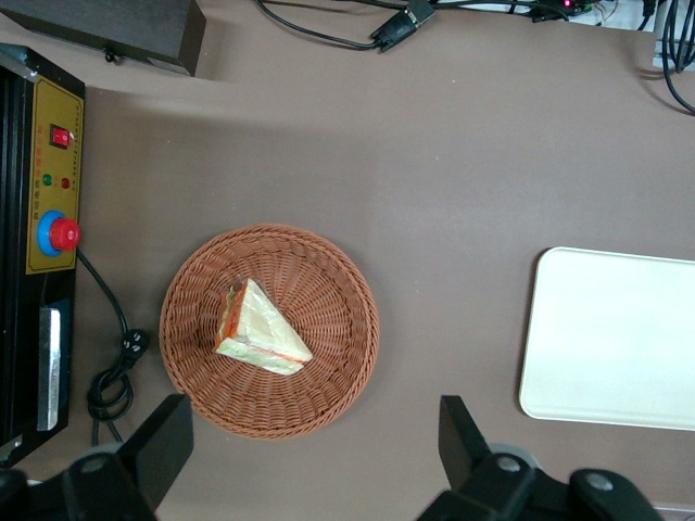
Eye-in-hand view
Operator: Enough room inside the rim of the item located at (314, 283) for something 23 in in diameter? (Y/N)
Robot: N
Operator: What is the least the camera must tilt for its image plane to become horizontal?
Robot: 4 deg
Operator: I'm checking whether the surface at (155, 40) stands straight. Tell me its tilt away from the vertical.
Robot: 87 deg
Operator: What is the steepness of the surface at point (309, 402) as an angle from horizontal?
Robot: 46 deg
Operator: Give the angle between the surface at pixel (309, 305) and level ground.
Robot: 2 deg
